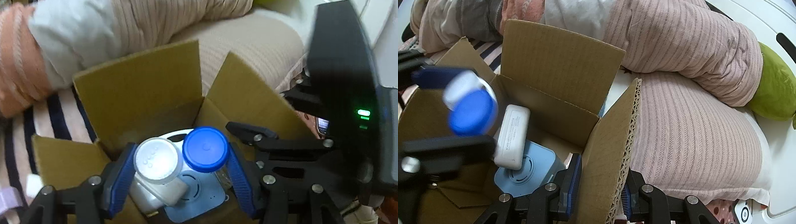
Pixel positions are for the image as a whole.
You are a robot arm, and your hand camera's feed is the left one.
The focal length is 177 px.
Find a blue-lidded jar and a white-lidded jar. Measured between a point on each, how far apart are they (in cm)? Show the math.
Blue-lidded jar: at (206, 150), depth ≈ 10.6 cm
White-lidded jar: at (158, 161), depth ≈ 9.9 cm
Difference in the image plane ≈ 3.0 cm
Depth difference = 10.6 - 9.9 = 0.7 cm
Total distance = √(difference in the image plane² + depth difference²) = √(3.0² + 0.7²) = 3.1 cm
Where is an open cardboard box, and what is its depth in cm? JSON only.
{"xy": [139, 89], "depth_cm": 17.0}
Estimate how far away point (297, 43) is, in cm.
35.1
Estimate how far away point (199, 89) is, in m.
0.211
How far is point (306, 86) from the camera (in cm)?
14.8
